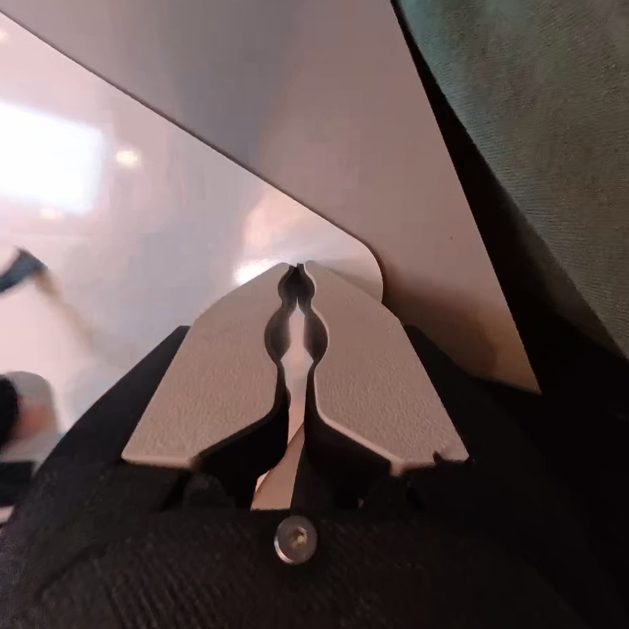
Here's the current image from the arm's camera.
1. Say whether the spot at 7,199 is located less than 100 mm from the camera that shot this.
A: Yes
B: No
B: No
2. Could you estimate how far the spot at 358,84 is from the camera?
A: 269 mm
B: 130 mm
B: 130 mm
3. Estimate the distance from the camera to the spot at 243,221.
A: 155 mm
B: 97 mm
A: 155 mm
4. Estimate the distance from the camera to the spot at 481,87.
A: 109 mm
B: 58 mm
A: 109 mm
5. Does the gap between the lens and the spot at 40,14 exceed 110 mm?
A: No
B: Yes
B: Yes
